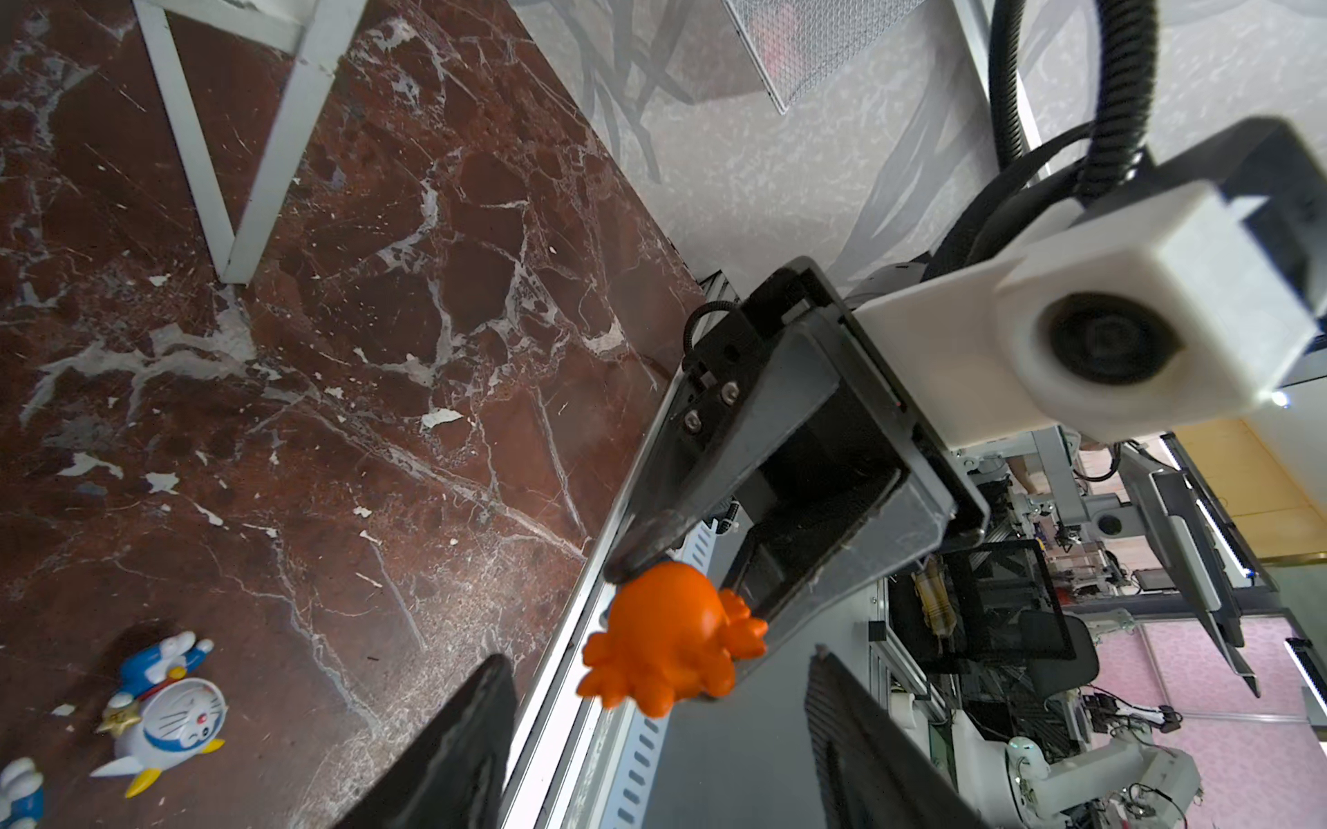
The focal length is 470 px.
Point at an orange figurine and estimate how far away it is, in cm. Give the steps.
Position in the image: (670, 646)
Edge pixels: (609, 614), (730, 690)
Apparent span = sqrt((730 - 609)**2 + (690 - 614)**2) = 143 px
Real span ~ 2.9 cm
Depth = focal length * real span / apparent span = 470 * 2.9 / 143 = 9.5 cm
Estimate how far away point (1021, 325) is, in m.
0.091
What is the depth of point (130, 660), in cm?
17.9
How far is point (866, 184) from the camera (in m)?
0.579
